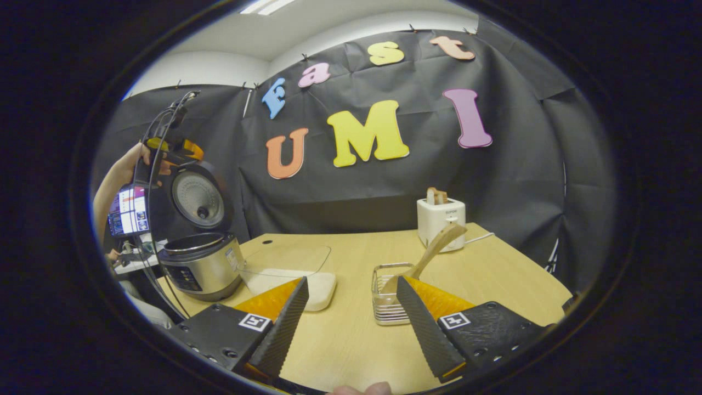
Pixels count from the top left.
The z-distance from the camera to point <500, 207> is 573 mm.
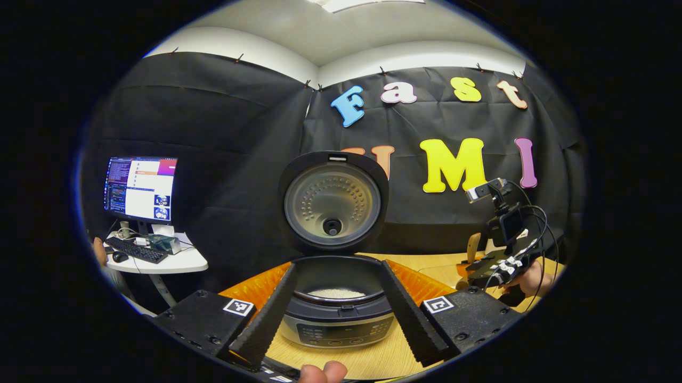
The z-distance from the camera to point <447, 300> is 57 mm.
